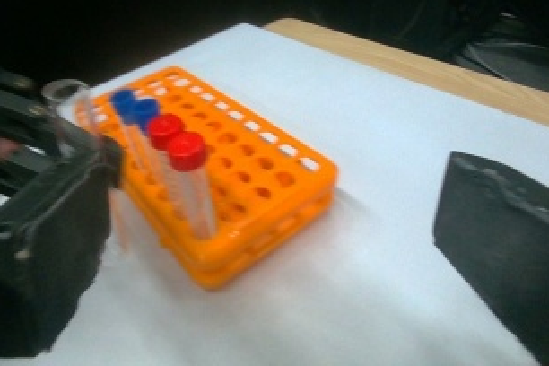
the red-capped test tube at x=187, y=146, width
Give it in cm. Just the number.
1.7
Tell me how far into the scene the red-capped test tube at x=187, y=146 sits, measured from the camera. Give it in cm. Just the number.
19.5
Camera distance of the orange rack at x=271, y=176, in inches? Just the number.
11.0
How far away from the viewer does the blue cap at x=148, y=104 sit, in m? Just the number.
0.228
